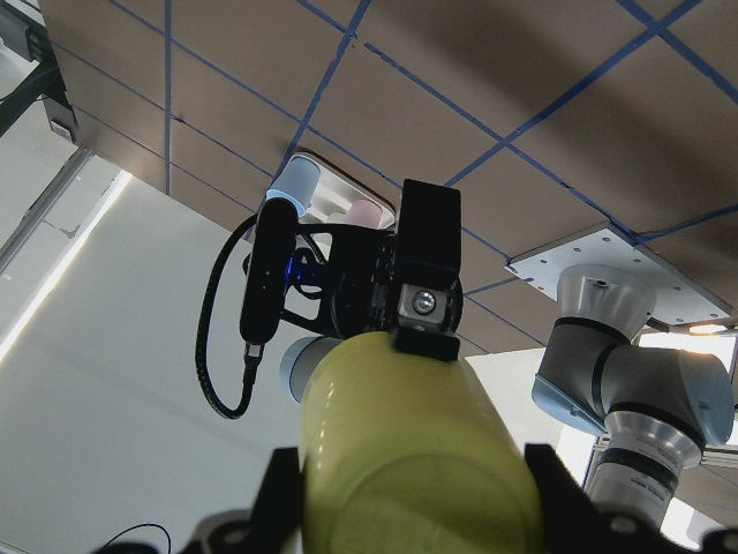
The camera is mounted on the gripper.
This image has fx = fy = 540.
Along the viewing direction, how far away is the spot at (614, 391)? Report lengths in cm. 71.8 centimetres from the camera.
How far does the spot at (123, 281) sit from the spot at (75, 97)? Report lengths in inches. Looks like 53.2 inches.
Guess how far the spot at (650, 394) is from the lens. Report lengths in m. Approximately 0.675 metres.
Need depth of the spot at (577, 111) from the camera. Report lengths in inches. It's roughly 23.8 inches from the lens.
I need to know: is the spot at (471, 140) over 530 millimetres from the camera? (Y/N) Y
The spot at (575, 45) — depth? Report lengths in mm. About 533 millimetres from the camera.
